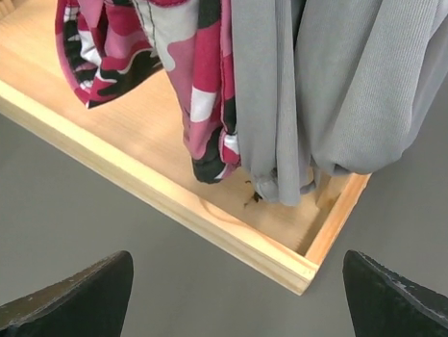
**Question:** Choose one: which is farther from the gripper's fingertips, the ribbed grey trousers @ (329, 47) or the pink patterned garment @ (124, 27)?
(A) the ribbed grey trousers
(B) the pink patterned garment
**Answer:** B

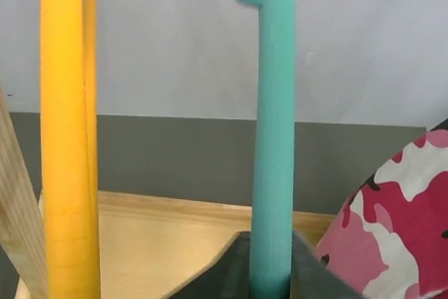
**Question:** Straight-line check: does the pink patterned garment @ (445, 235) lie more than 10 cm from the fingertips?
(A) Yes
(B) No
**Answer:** A

